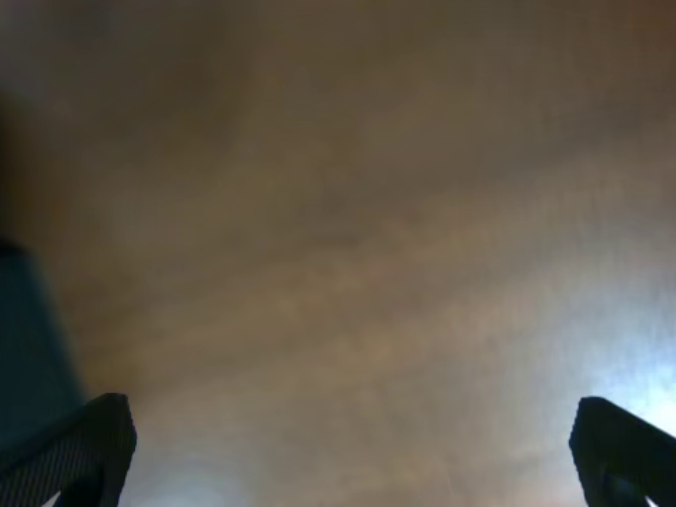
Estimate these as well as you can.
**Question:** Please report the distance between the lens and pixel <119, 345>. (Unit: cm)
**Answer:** Pixel <119, 345> sits about 38 centimetres away.

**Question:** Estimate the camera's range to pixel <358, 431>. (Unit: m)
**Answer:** It's roughly 0.35 metres from the lens.

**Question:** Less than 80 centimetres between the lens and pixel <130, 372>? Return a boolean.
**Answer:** true

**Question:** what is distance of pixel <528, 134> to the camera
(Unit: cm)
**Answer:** Roughly 31 centimetres from the viewpoint.

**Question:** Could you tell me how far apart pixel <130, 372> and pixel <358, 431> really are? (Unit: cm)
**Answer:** That's roughly 20 centimetres.

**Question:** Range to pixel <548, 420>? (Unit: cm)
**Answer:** I'd estimate 32 centimetres.

